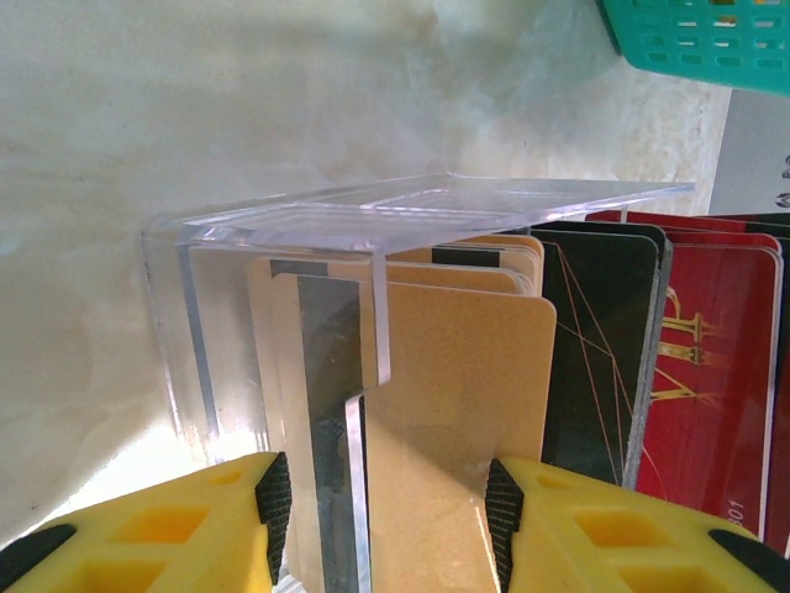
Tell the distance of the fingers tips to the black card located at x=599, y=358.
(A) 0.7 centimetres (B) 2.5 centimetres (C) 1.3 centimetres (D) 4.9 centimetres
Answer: (D)
